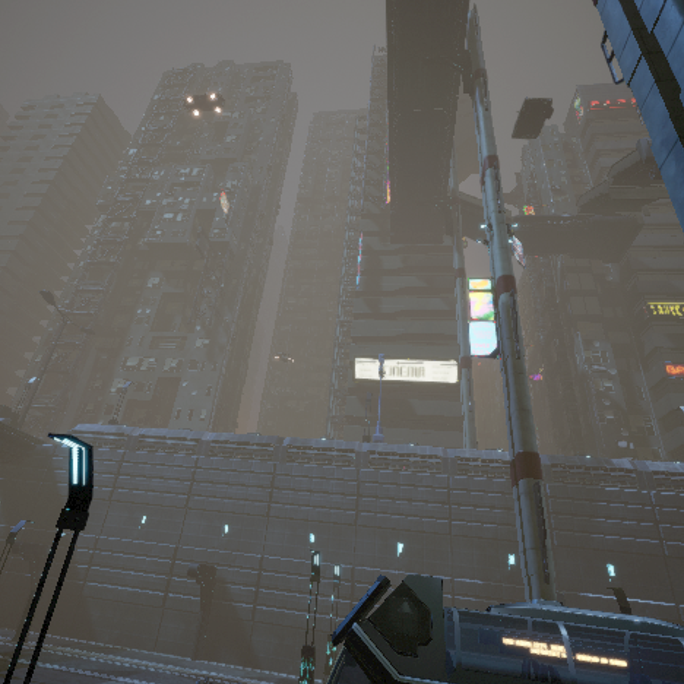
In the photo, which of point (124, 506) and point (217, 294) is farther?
point (217, 294)

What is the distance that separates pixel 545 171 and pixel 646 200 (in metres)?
18.6

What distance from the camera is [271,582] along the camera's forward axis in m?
30.6

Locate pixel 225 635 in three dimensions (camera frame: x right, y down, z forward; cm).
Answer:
(-728, 1793, 2967)

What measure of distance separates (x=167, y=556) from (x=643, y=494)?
3085cm

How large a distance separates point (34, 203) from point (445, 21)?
69.1m

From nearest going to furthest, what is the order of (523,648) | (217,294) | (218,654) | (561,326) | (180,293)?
(523,648)
(218,654)
(561,326)
(217,294)
(180,293)

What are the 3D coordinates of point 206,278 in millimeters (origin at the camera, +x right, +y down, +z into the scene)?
(-17284, -8203, 57827)

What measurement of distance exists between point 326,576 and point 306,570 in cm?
135

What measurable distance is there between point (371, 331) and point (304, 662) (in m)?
36.2

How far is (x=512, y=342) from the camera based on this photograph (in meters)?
22.7

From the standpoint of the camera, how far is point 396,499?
32309 millimetres

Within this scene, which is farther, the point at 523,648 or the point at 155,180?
the point at 155,180

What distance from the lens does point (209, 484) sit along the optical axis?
33.8m

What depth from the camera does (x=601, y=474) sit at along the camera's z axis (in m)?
32.6

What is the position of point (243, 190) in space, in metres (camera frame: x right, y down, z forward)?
(-14.16, -21.64, 64.32)

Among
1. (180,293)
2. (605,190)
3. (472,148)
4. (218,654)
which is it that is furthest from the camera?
(472,148)

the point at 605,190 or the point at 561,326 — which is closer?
the point at 605,190

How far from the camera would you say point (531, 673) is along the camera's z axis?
389 inches

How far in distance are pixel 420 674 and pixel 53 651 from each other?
26.9m

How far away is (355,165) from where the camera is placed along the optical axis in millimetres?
73436

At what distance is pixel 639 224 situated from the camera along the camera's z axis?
151 ft

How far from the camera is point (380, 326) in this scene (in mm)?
51764
